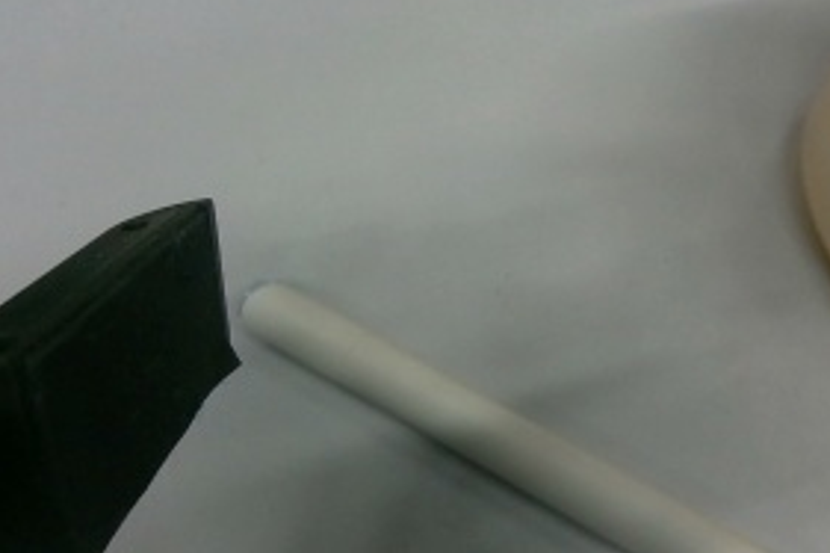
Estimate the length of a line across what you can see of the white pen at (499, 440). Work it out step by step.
Actual span: about 1.3 cm
Opposite edges: (484, 468), (516, 411)
Span in the image = sqrt((516 - 484)^2 + (468 - 411)^2) = 65 px
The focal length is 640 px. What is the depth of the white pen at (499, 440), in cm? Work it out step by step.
Depth = focal length * actual span / span in the image = 640 * 1.3 / 65 = 12.8 cm
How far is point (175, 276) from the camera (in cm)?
7.7
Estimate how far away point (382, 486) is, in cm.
13.5
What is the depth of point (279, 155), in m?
0.17
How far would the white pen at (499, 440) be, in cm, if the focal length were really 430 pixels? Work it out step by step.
Depth = focal length * actual span / span in the image = 430 * 1.3 / 65 = 8.6 cm
